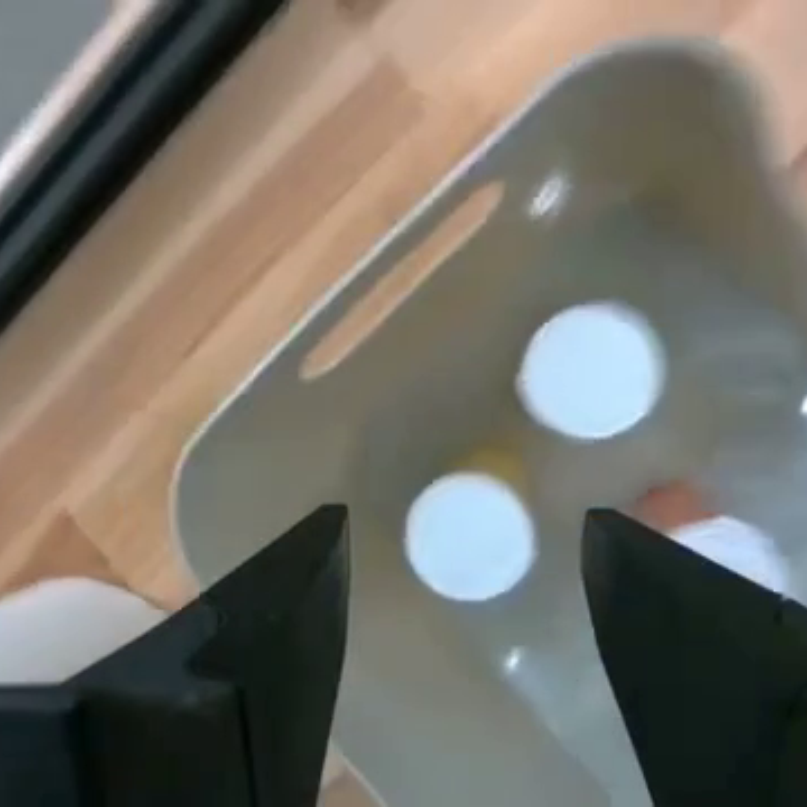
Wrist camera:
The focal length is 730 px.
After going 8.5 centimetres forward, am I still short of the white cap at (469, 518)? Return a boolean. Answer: False
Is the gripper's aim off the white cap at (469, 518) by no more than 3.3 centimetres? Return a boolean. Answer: True
